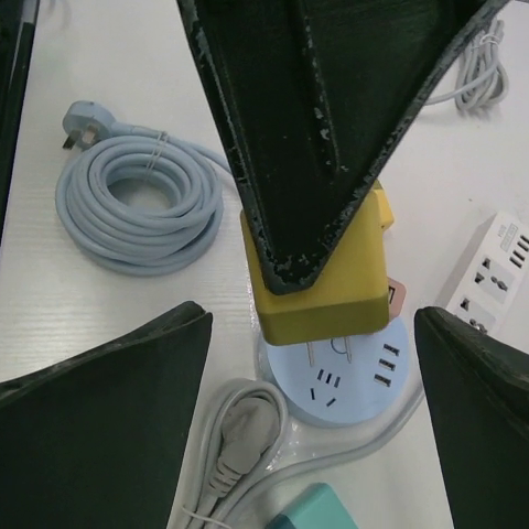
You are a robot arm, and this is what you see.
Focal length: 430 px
Only counting the approach direction, the round blue socket hub is forward of the fingertip plane by 4.4 centimeters.
In this image, the round blue socket hub sits on the gripper's right.
Lining my fingers up with the teal plug takes a sideways move of 0.2 centimeters right.
Relative to the gripper, the yellow charger seen at x=346, y=303 is on the right.
The yellow charger seen at x=346, y=303 has a depth from the camera of 12.7 centimeters.
